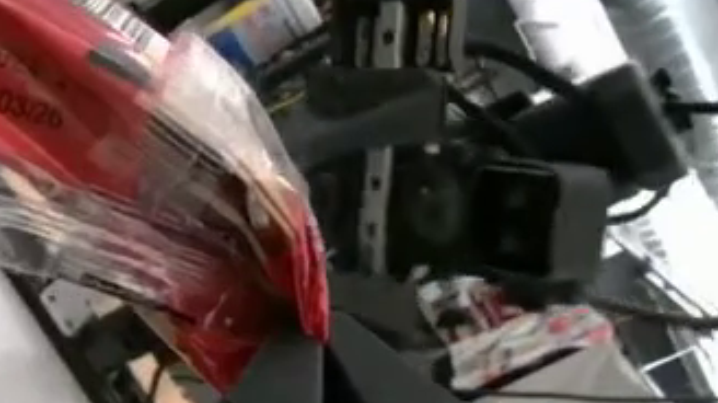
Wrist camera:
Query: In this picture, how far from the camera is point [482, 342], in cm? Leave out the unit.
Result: 531.4
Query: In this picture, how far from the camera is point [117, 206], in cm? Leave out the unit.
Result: 10.6
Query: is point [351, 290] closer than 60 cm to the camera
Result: Yes.
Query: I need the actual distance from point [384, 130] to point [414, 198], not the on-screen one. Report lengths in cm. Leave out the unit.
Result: 4.0
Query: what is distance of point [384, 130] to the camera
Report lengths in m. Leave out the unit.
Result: 0.275
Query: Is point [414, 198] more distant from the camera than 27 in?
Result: No.
